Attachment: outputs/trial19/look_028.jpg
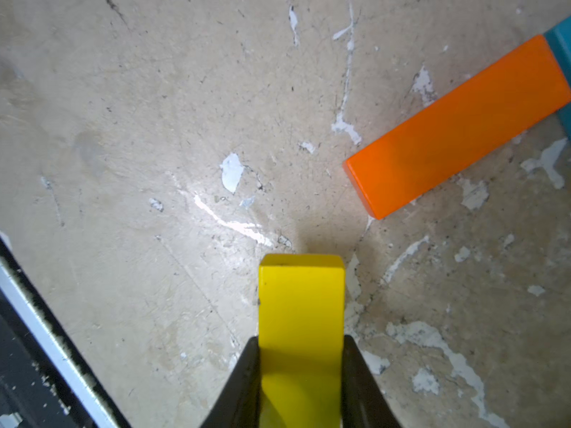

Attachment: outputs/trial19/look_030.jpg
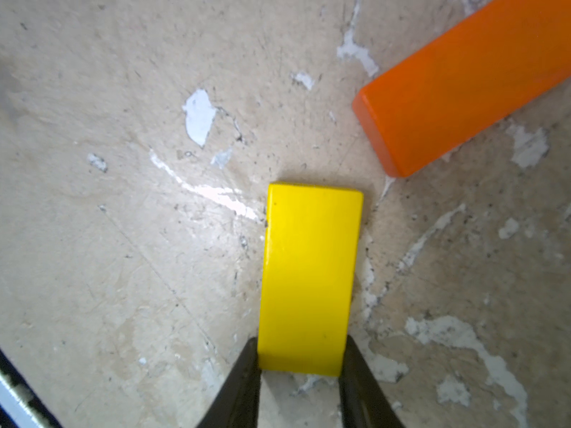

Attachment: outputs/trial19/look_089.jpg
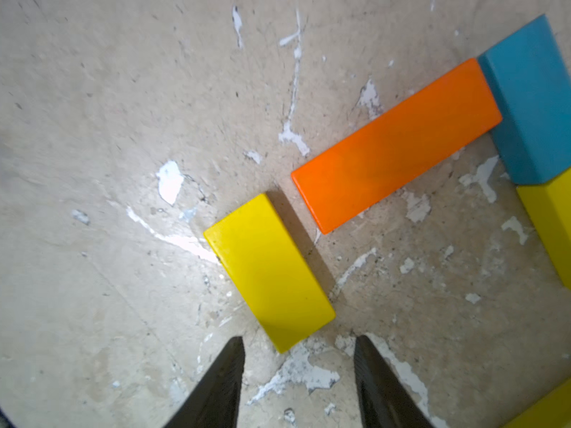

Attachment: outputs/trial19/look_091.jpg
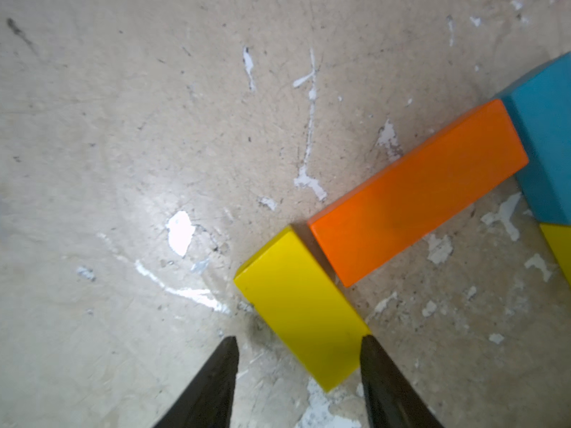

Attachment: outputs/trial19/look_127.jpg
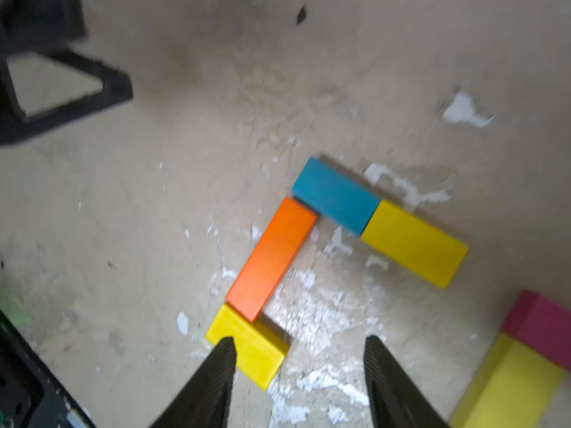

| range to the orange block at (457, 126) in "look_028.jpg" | 9.6cm |
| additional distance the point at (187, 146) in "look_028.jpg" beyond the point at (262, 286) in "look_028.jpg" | 4.1cm |
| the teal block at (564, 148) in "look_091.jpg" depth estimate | 9.3cm |
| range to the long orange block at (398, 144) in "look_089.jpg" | 9.8cm |
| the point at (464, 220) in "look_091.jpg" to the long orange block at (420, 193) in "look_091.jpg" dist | 3.7cm |
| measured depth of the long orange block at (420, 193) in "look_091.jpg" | 9.3cm |
